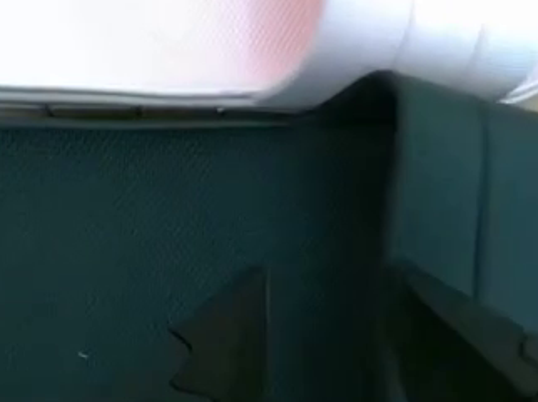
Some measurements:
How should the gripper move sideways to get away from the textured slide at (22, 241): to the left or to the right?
right

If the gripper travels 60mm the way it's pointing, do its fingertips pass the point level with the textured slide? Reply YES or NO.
YES

